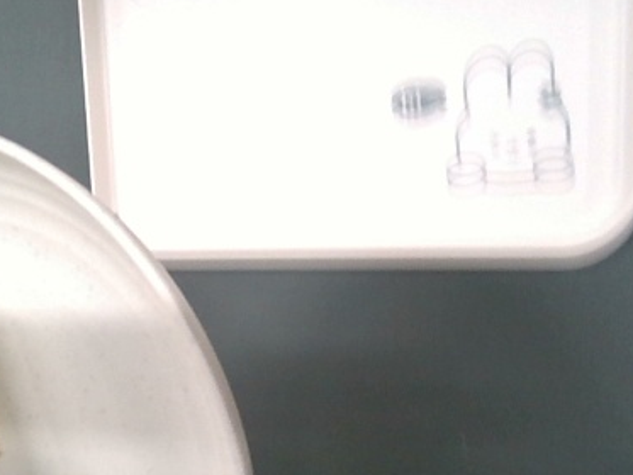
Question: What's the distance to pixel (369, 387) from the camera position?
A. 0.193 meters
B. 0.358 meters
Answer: B

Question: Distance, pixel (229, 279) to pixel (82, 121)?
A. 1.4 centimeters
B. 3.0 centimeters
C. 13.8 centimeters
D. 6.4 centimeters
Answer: C

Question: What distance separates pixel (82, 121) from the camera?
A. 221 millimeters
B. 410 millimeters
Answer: B

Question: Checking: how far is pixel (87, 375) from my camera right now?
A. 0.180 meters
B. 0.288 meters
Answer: A

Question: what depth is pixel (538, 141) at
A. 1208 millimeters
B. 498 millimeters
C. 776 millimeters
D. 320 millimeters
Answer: D

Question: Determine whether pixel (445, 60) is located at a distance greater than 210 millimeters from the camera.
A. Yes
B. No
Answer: A

